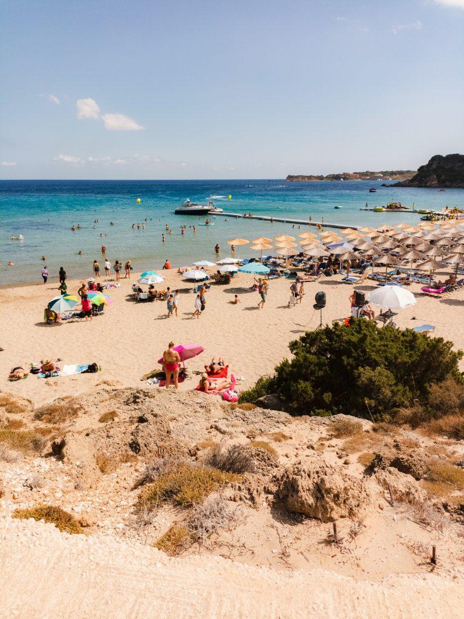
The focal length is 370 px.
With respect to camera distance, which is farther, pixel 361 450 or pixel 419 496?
pixel 361 450

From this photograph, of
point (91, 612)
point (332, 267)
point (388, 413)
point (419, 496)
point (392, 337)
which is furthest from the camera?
point (332, 267)

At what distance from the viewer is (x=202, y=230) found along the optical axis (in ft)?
139

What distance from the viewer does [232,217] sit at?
53.8m

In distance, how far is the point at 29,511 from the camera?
4527 mm

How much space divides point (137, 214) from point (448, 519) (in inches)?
2289

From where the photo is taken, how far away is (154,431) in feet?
19.9

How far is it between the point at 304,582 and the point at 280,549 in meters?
0.44

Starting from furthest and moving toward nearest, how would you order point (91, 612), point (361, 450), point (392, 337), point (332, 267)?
1. point (332, 267)
2. point (392, 337)
3. point (361, 450)
4. point (91, 612)

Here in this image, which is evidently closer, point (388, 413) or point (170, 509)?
point (170, 509)

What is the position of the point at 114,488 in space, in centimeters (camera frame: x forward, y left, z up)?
(513, 163, -248)

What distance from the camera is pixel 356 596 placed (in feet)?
11.3

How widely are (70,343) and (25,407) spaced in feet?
16.8

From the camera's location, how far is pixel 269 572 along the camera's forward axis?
373cm

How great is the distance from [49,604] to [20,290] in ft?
67.0

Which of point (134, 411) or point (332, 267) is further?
point (332, 267)

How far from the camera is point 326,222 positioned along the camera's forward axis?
4784 cm

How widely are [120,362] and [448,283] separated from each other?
53.6ft

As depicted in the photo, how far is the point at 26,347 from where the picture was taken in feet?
41.8

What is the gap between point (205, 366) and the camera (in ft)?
34.1

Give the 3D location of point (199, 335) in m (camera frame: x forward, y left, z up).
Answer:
(13.59, 1.18, -0.94)

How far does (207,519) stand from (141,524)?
2.60ft

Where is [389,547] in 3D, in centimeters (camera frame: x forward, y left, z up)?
(397, -169, -256)
